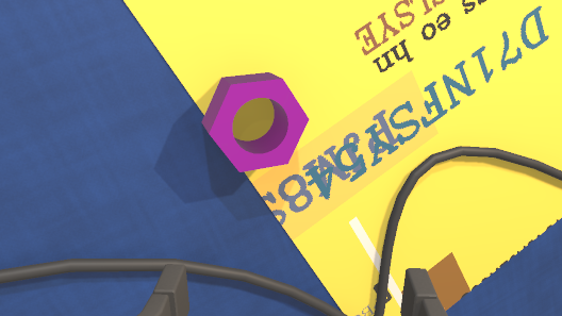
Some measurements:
nearer the camera, the nut near [279, 132] or the surface at [523, 198] ... the nut near [279, 132]
line length the surface at [115, 183] to the nut near [279, 132] ... 7.6 cm
distance from camera to the surface at [452, 244] ... 27.4 cm
